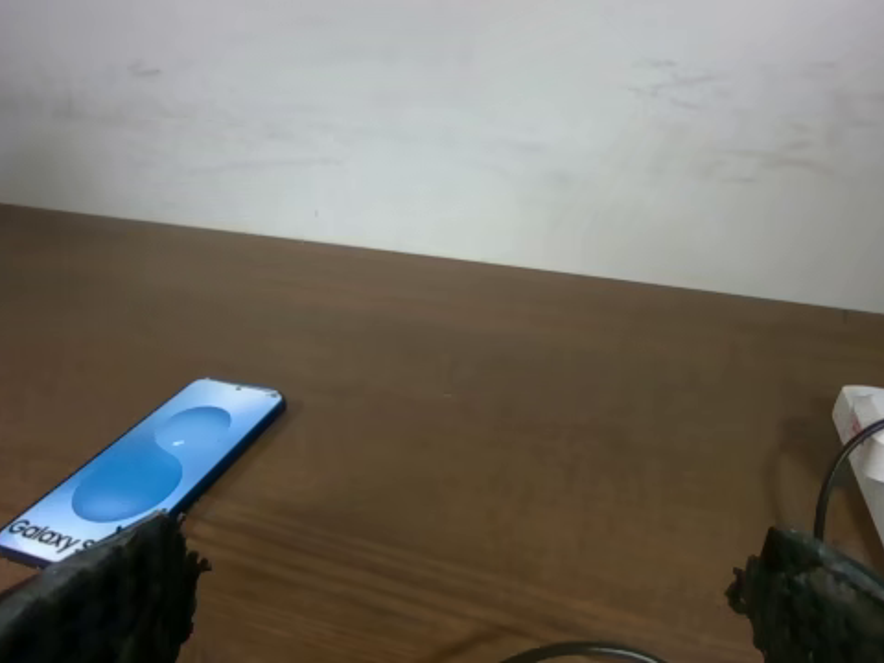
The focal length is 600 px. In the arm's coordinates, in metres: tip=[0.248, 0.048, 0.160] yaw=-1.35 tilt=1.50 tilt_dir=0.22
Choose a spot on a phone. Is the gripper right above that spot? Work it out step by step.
Phone: at (146, 477)
Going straight down, the gripper lands: below the picture
Offset right in the picture: about -0.183 m
Offset up in the picture: about 0.187 m
Picture right, in the arm's axes = (cos(yaw), sin(yaw)) = (cos(-1.35), sin(-1.35)) = (0.219, -0.976)
Picture up, in the arm's axes = (-sin(yaw), cos(yaw)) = (0.976, 0.219)
Move = offset right * picture right + offset up * picture up = -0.183 * (0.219, -0.976) + 0.187 * (0.976, 0.219) = (0.142, 0.220) m
New position = tip + move = (0.248, 0.048) + (0.142, 0.220) = (0.390, 0.268) m
Distance to move = sqrt(0.142^2 + 0.220^2) = 0.262 m
Lined up (within 0.02 m)? 0.262 >= 0.02, so no
